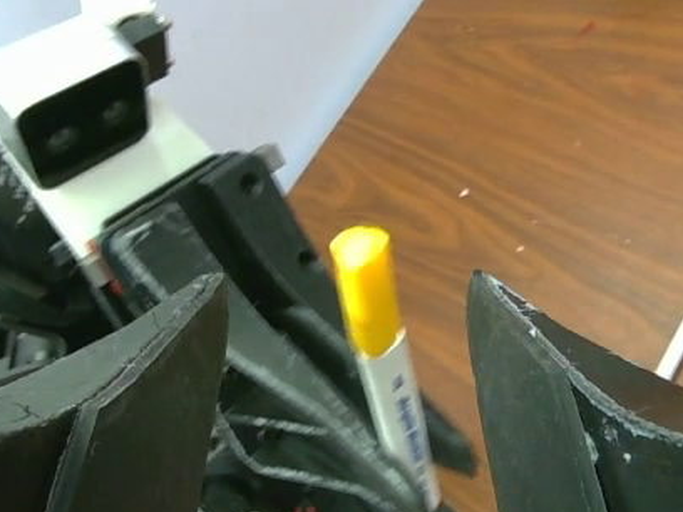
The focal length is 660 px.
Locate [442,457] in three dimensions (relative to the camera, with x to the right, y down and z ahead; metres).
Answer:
(0.030, 0.059, 0.197)

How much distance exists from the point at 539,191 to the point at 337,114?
0.996 ft

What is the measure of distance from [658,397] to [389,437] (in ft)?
0.367

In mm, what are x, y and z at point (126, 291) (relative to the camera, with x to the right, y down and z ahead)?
(-68, 11, 210)

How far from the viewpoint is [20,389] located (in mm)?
85

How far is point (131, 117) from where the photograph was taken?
0.684ft

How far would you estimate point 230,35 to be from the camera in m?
0.692

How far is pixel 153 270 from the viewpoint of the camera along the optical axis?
0.200 metres

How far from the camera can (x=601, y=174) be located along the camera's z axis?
20.67 inches

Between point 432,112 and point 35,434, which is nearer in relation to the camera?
point 35,434

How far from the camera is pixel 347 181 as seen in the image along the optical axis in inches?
28.19

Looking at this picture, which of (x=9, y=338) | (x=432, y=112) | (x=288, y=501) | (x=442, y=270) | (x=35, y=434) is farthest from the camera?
(x=432, y=112)

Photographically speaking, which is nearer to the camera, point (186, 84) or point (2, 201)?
point (2, 201)

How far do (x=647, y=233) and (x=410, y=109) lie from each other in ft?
0.983

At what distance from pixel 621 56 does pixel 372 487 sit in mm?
494

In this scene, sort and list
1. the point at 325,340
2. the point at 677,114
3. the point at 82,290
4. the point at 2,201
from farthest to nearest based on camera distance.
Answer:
the point at 677,114
the point at 82,290
the point at 2,201
the point at 325,340

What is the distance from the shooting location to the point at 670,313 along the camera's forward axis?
0.451m

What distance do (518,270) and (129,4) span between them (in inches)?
15.87

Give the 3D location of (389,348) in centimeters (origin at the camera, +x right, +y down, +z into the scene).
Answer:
(1.2, 2.2, 16.1)

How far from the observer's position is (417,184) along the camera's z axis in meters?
0.647

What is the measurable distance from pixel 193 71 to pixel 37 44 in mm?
527

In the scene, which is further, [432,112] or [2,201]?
[432,112]

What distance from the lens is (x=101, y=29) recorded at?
0.190 m
